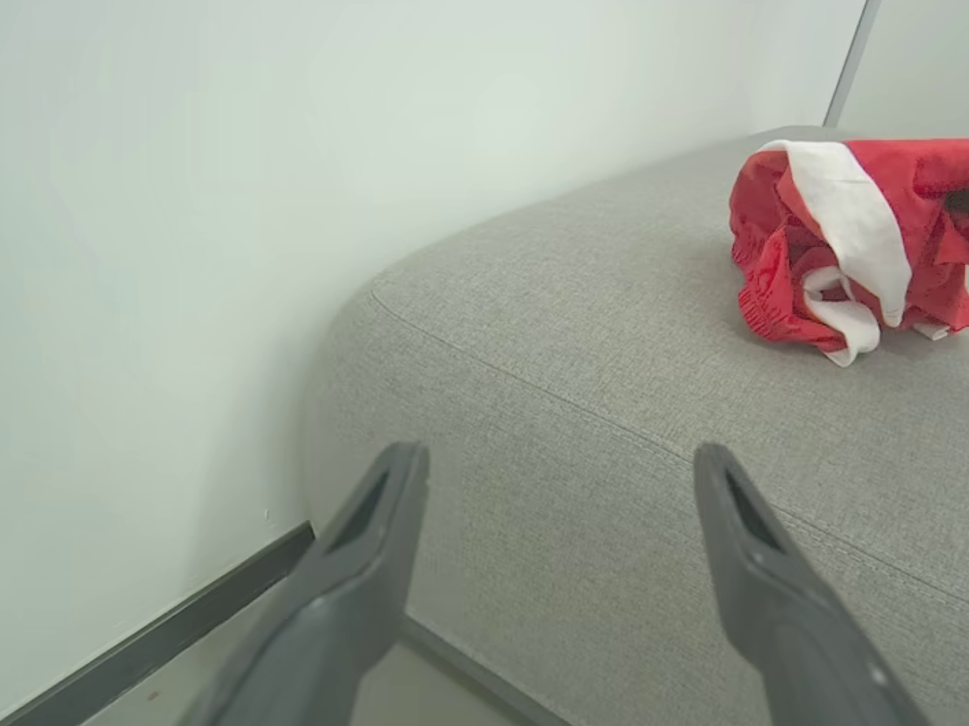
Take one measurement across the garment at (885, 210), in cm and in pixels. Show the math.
True size ≈ 10.5 cm
Edges: (885, 142), (885, 327)
Size in pixels = 327 - 142 = 185 px
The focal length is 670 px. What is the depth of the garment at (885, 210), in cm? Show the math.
Distance = focal length · true size / size in pixels = 670 · 10.5 / 185 = 38.0 cm
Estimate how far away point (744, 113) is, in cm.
112.4
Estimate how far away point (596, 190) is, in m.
0.626
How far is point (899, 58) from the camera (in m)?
1.332
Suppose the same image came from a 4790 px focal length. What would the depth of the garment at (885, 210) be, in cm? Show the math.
Distance = focal length · true size / size in pixels = 4790 · 10.5 / 185 = 271.9 cm
